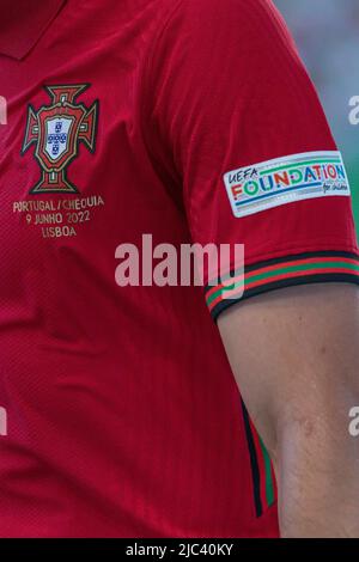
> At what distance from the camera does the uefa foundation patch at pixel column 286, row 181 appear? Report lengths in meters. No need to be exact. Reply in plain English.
The range from the camera to the uefa foundation patch at pixel column 286, row 181 is 1.23 meters.
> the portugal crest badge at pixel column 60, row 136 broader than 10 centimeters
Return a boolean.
false
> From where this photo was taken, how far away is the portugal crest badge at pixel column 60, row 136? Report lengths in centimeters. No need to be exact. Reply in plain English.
The portugal crest badge at pixel column 60, row 136 appears at a camera distance of 131 centimeters.
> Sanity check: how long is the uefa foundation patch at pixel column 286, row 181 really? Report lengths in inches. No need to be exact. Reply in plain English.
The span of the uefa foundation patch at pixel column 286, row 181 along its longest direction is 3 inches.
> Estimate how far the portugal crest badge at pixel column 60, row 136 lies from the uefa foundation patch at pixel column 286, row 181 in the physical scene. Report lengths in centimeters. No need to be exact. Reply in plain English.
The Euclidean distance from the uefa foundation patch at pixel column 286, row 181 to the portugal crest badge at pixel column 60, row 136 measures 20 centimeters.
